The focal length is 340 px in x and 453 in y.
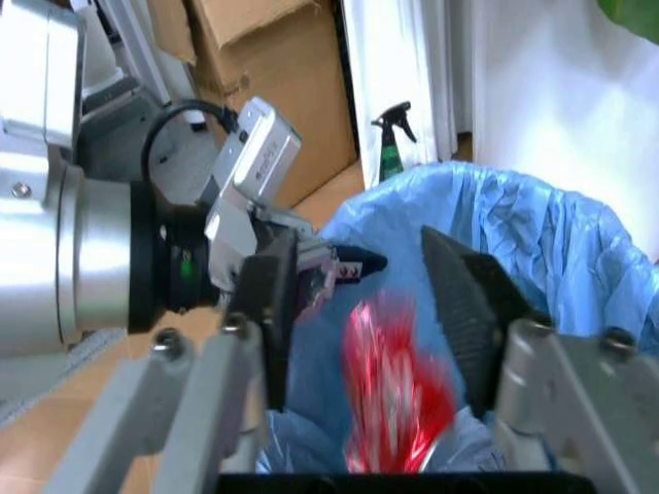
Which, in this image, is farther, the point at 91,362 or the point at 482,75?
the point at 91,362

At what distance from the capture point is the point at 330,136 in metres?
1.012

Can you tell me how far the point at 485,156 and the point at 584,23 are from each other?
0.247 m

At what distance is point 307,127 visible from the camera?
0.963 metres

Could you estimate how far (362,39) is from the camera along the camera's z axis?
30.76 inches

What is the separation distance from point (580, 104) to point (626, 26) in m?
0.145

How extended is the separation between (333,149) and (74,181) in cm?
89.7

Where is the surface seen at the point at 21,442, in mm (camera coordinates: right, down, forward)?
(-662, 315, 723)

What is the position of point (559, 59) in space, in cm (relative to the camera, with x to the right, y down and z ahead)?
(32.3, -19.6, 45.6)

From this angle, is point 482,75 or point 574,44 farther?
point 482,75

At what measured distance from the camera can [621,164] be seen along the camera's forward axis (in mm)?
486

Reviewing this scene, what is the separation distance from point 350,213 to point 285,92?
697 millimetres

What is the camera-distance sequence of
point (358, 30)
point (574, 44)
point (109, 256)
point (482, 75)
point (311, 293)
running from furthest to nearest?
point (358, 30), point (482, 75), point (574, 44), point (311, 293), point (109, 256)

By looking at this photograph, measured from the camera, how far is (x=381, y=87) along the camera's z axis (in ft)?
2.694

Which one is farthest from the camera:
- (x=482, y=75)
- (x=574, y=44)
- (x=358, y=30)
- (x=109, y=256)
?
(x=358, y=30)

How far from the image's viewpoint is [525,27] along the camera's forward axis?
47.2cm

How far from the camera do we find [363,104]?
2.799 feet

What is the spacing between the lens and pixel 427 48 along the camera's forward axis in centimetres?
76.6

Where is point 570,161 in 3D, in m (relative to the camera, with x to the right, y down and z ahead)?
(0.379, -0.102, 0.511)

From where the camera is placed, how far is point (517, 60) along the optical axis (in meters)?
0.503

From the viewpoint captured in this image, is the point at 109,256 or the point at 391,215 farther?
the point at 391,215

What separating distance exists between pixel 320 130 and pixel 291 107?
0.353ft

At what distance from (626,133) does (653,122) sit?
0.093 ft
